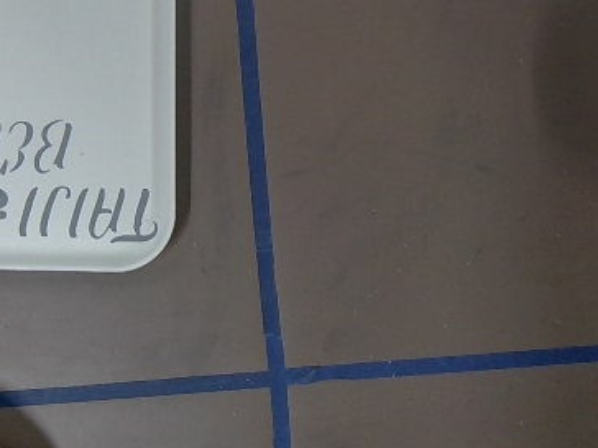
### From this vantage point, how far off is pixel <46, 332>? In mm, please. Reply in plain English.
Relative to the camera, pixel <46, 332> sits at a depth of 452 millimeters.

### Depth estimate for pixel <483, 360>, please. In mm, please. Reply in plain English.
In camera coordinates, pixel <483, 360> has a depth of 453 millimeters.

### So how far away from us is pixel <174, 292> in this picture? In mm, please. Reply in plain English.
From the lens, pixel <174, 292> is about 449 millimeters away.

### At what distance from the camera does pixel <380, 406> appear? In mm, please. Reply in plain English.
Looking through the camera, pixel <380, 406> is about 455 millimeters away.

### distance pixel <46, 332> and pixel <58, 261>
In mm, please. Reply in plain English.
The Euclidean distance from pixel <46, 332> to pixel <58, 261> measures 44 millimeters.

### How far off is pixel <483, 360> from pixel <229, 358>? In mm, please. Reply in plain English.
The 3D distance between pixel <229, 358> and pixel <483, 360> comes to 150 millimeters.

